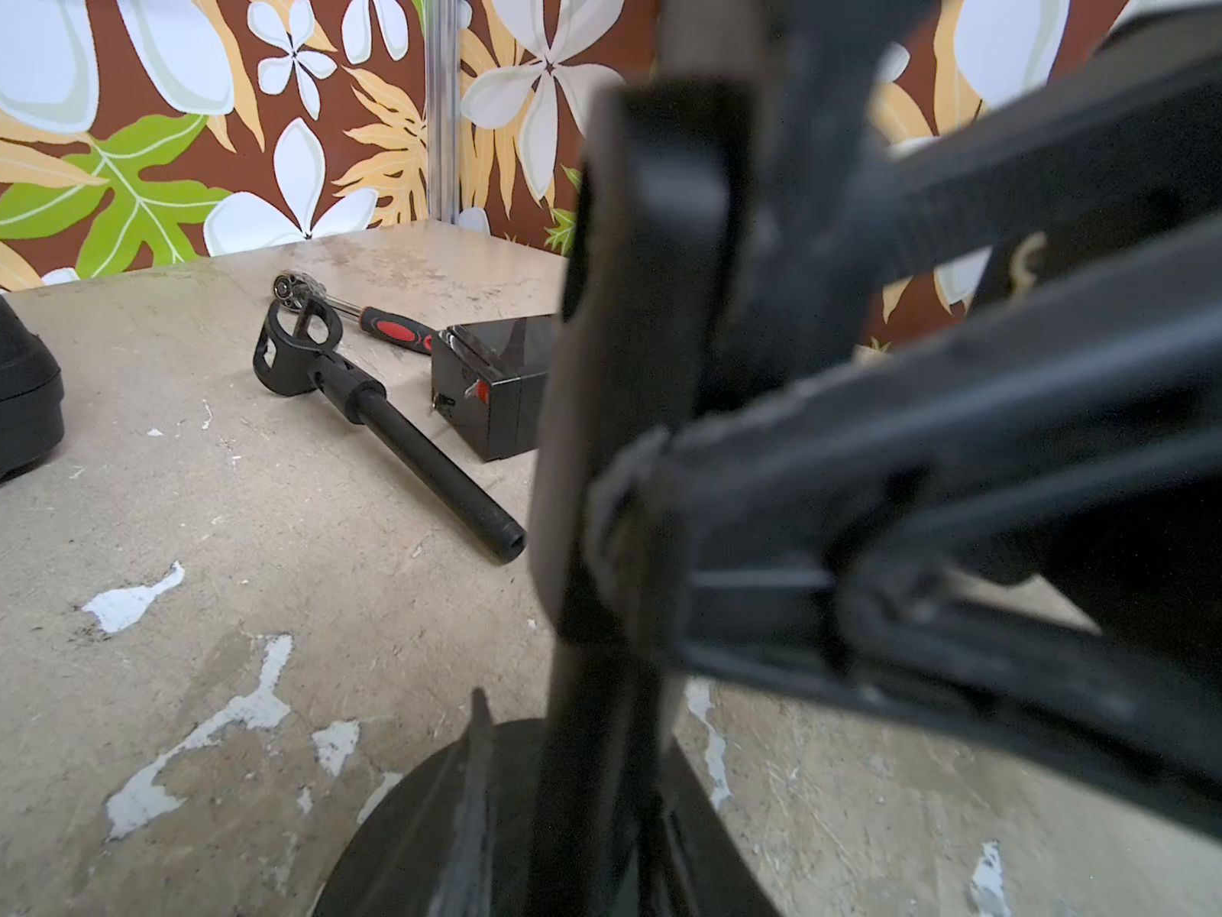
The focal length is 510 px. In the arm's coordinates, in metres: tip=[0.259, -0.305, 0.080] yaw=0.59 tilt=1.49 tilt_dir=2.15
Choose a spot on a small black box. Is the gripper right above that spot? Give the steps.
Small black box: pixel (489, 390)
Going straight down, the gripper lands at: (539, 911)
Gap right in the picture ≈ -0.039 m
Gap up in the picture ≈ 0.180 m
Picture right, in the arm's axes = (cos(yaw), sin(yaw)) = (cos(0.59), sin(0.59)) = (0.831, 0.556)
Picture up, in the arm's axes = (-sin(yaw), cos(yaw)) = (-0.556, 0.831)
Move = gap right · picture right + gap up · picture up = -0.039 · (0.831, 0.556) + 0.180 · (-0.556, 0.831) = (-0.132, 0.128) m
Goal = tip + move = (0.259, -0.305) + (-0.132, 0.128) = (0.127, -0.177) m
Distance to move = √((-0.132)² + 0.128²) = 0.184 m
Lined up (within 0.02 m)? 0.184 ≥ 0.02, so no
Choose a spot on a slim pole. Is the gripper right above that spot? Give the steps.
Slim pole: pixel (415, 443)
Going straight down, the gripper lands at: (539, 911)
Gap right in the picture ≈ -0.072 m
Gap up in the picture ≈ 0.157 m
Picture right, in the arm's axes = (cos(yaw), sin(yaw)) = (cos(0.59), sin(0.59)) = (0.831, 0.556)
Picture up, in the arm's axes = (-sin(yaw), cos(yaw)) = (-0.556, 0.831)
Move = gap right · picture right + gap up · picture up = -0.072 · (0.831, 0.556) + 0.157 · (-0.556, 0.831) = (-0.147, 0.090) m
Goal = tip + move = (0.259, -0.305) + (-0.147, 0.090) = (0.112, -0.215) m
Distance to move = √((-0.147)² + 0.090²) = 0.172 m
Lined up (within 0.02 m)? 0.172 ≥ 0.02, so no
